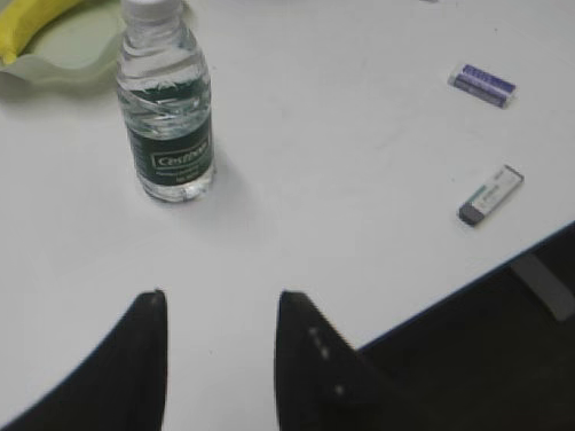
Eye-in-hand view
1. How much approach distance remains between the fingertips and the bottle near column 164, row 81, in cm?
The bottle near column 164, row 81: 21.1 centimetres.
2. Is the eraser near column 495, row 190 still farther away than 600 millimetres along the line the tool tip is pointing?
no
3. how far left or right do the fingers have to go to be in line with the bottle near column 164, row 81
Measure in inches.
I'd say 1.1 inches to the left.
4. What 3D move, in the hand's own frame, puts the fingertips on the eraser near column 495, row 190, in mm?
The gripper should go 195 millimetres to the right, 74 millimetres down and 270 millimetres forward.
